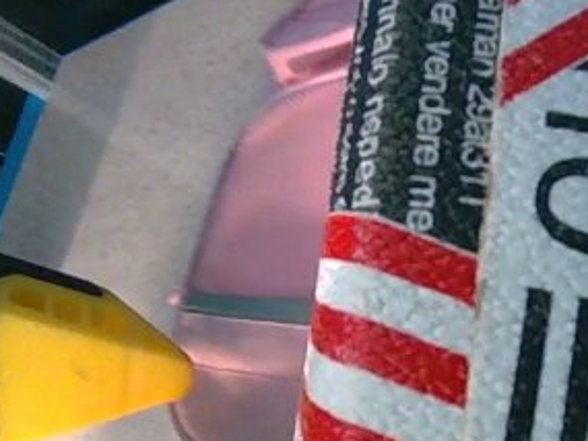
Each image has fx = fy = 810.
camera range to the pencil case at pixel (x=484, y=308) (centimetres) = 6
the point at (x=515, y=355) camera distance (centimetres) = 6
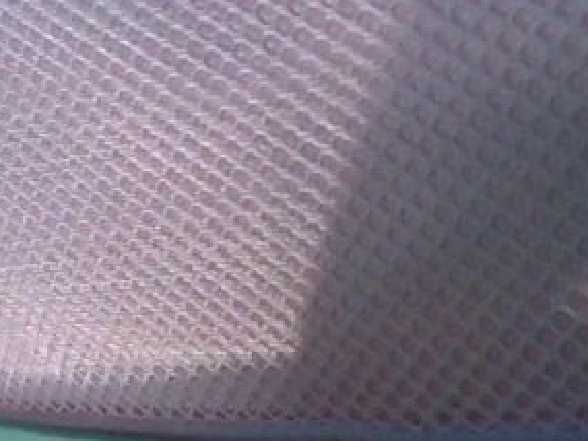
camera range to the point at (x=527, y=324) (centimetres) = 7
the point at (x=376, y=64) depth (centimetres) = 8
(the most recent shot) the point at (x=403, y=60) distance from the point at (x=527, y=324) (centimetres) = 3
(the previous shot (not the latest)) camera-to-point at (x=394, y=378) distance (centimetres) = 6
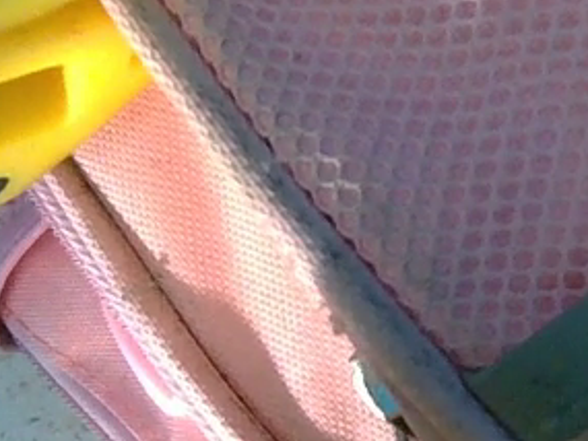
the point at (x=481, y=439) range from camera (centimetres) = 7
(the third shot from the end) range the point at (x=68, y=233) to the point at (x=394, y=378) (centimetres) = 66
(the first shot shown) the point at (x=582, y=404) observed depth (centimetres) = 6
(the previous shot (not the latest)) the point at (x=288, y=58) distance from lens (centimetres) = 8
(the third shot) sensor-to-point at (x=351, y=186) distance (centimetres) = 7
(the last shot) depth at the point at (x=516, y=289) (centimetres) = 7
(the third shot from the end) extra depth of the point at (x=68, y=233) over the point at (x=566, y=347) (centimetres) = 63
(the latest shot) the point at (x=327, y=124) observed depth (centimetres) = 8
